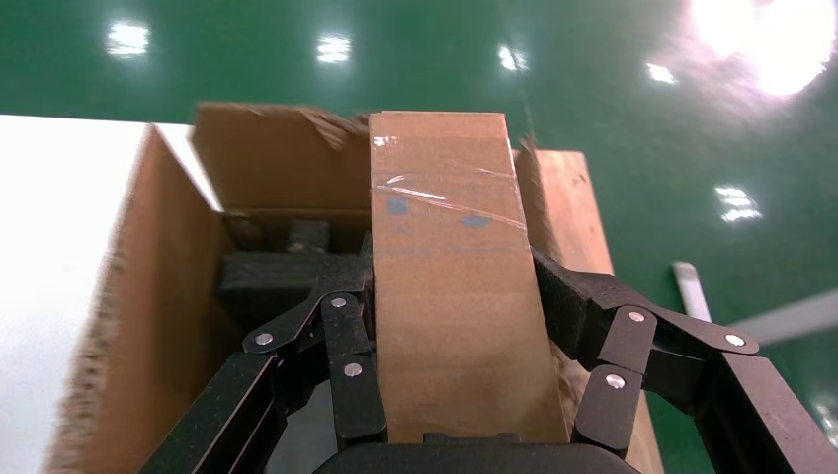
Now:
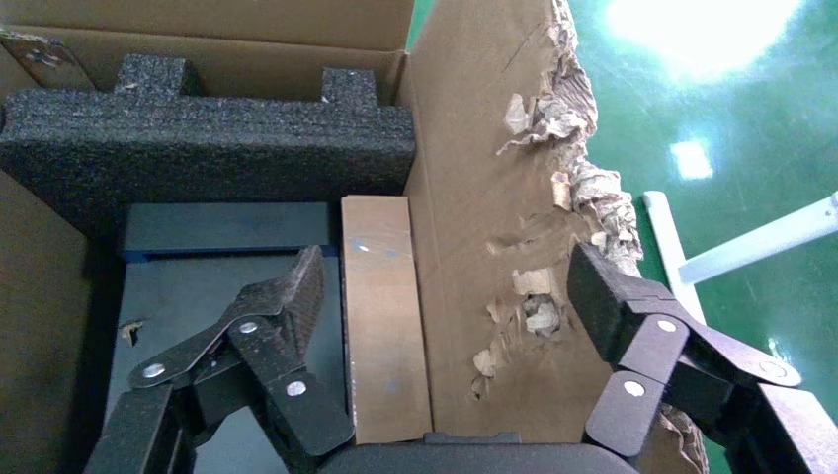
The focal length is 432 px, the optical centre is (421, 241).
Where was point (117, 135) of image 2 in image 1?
[293, 283]
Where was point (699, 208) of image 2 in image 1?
[731, 277]
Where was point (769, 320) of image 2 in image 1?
[804, 393]
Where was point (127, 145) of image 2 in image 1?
[297, 289]
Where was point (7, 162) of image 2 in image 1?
[223, 297]
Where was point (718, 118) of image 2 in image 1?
[750, 191]
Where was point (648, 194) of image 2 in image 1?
[679, 265]
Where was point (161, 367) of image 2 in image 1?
on the gripper
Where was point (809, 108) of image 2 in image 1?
out of view
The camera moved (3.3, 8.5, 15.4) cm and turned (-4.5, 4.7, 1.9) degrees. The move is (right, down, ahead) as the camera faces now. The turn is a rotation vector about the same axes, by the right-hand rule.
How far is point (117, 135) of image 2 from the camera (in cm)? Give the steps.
Same point in image 1: (293, 283)
Lens distortion: small
With the camera's turn undone = (293, 283) rotated by (4.5, -4.7, -1.9) degrees = (255, 255)
Shift in x = 255 - 117 = 138 px
Pixels from centre = 255 - 421 = -166 px
Depth = (focal length * move right - pixels from centre * move ahead) / shift = (432 * 3.3 - (-166) * 15.4) / 138 = (1425.6 - (-2556.4)) / 138 = 3982 / 138 = 28.9 cm
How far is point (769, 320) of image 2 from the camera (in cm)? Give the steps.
Same point in image 1: (804, 393)
Lens distortion: small
With the camera's turn undone = (804, 393) rotated by (4.5, -4.7, -1.9) degrees = (741, 336)
Shift in x = 741 - 769 = -28 px
Pixels from centre = 741 - 421 = 320 px
Depth = (focal length * move right - pixels from centre * move ahead) / shift = (432 * 3.3 - 320 * 15.4) / (-28) = (1425.6 - 4928) / (-28) = -3502.4 / (-28) = 125.1 cm
